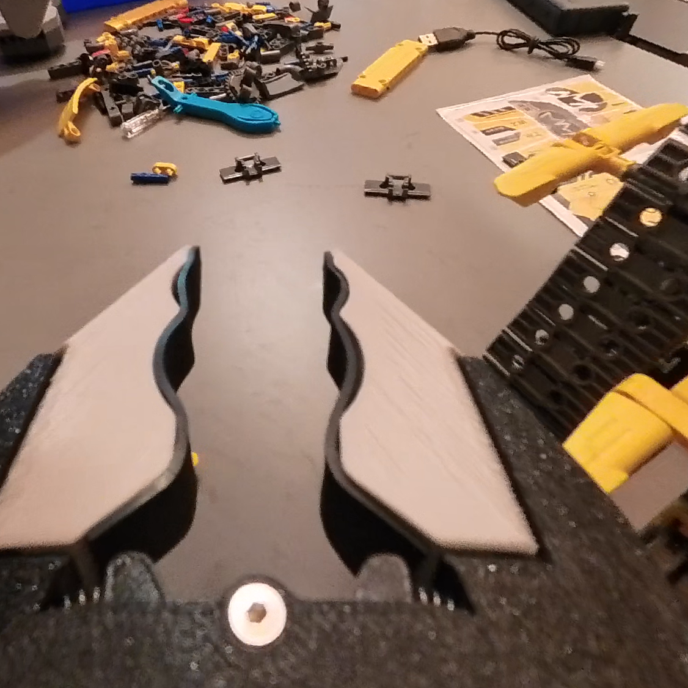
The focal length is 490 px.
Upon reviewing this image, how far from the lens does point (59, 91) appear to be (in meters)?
0.34

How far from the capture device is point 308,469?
19.1 centimetres

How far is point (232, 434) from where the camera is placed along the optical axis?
196 mm

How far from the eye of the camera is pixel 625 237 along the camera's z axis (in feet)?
0.50

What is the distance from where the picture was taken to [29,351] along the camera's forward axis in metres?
0.21

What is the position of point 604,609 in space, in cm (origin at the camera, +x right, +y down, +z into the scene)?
(2.8, 2.9, 6.5)

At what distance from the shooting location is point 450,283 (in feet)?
0.83

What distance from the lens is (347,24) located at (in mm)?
438

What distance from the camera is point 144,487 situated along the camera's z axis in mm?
67

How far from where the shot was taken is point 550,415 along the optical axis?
0.600ft
